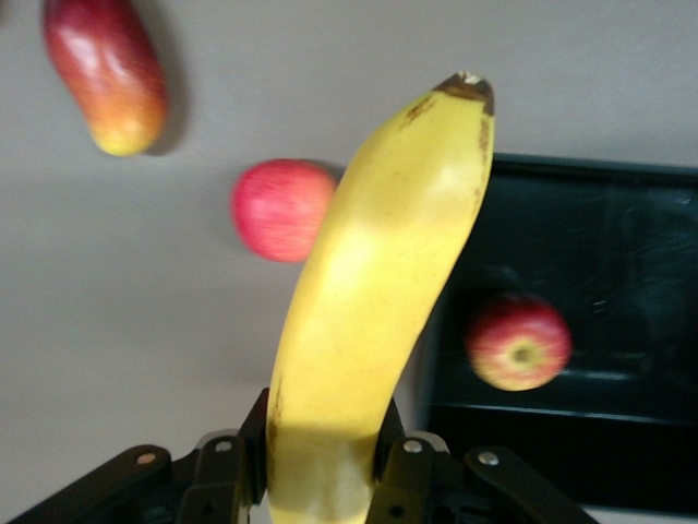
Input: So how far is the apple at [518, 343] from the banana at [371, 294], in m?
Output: My estimate is 0.232 meters.
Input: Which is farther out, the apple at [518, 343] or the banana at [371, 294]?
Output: It's the apple.
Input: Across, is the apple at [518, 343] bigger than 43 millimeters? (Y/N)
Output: Y
